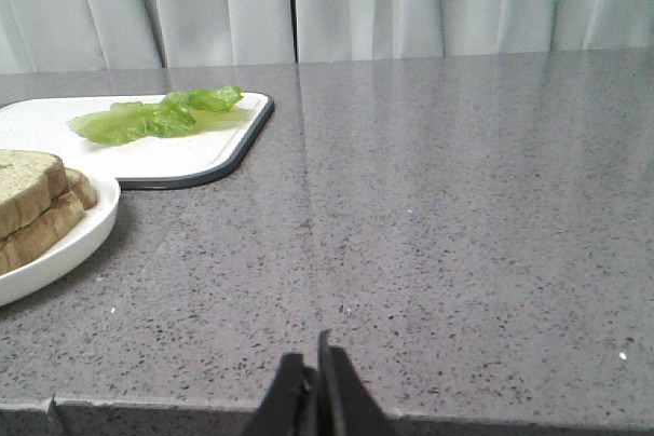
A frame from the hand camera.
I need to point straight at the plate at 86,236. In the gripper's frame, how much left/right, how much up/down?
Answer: 120 mm left; 23 mm down
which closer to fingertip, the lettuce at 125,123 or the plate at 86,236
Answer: The plate
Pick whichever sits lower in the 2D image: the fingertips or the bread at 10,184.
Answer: The fingertips
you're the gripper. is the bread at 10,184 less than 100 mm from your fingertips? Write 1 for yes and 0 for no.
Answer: 0
